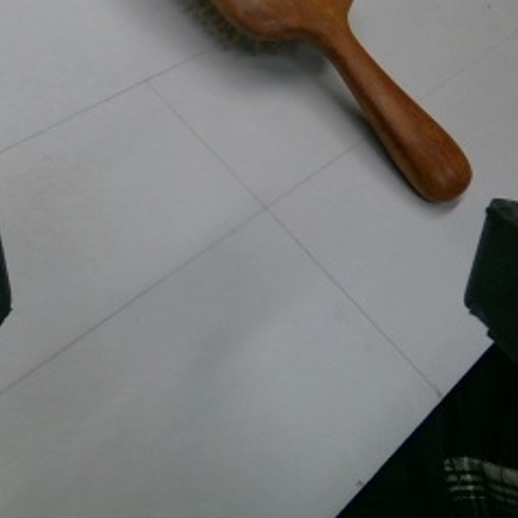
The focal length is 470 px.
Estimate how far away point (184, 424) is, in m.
0.171
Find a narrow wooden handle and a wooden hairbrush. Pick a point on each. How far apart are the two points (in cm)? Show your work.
Narrow wooden handle: pixel (428, 156), depth ≈ 21.8 cm
Wooden hairbrush: pixel (389, 117), depth ≈ 22.3 cm
Difference in the image plane ≈ 2.6 cm
Depth difference = 22.3 - 21.8 = 0.5 cm
Straight-line distance = √(difference in the image plane² + depth difference²) = √(2.6² + 0.5²) = 2.6 cm
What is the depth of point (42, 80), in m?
0.231
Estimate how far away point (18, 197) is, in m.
0.202
